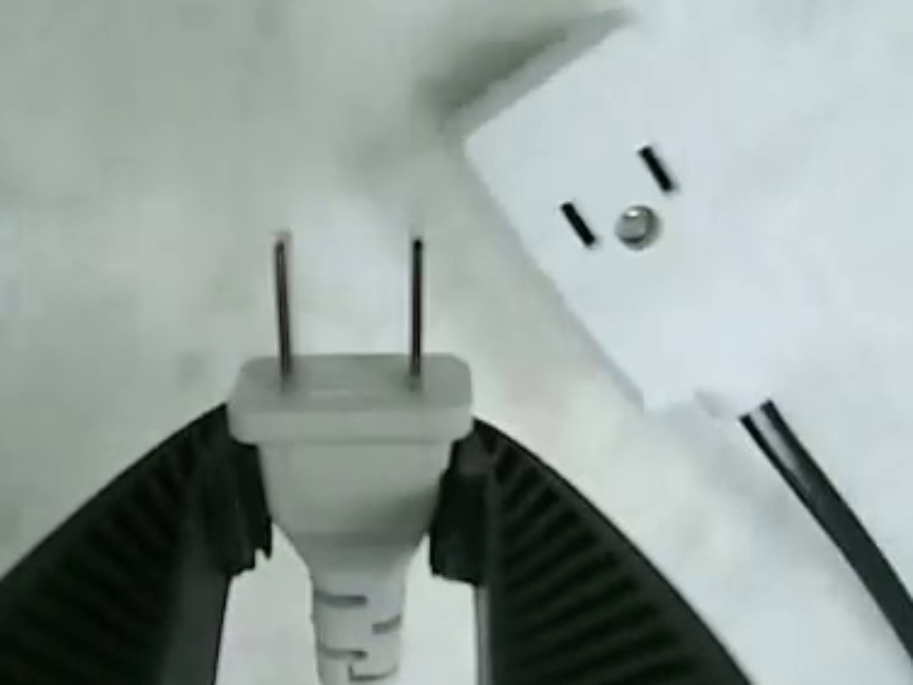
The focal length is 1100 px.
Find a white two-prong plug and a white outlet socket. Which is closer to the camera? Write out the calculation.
White two-prong plug: pixel (350, 419), depth ≈ 12.2 cm
White outlet socket: pixel (688, 251), depth ≈ 16.2 cm
Comparison: 12.2 < 16.2
Answer: white two-prong plug
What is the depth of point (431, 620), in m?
0.178
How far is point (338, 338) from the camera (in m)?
0.168
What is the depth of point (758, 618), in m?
0.176
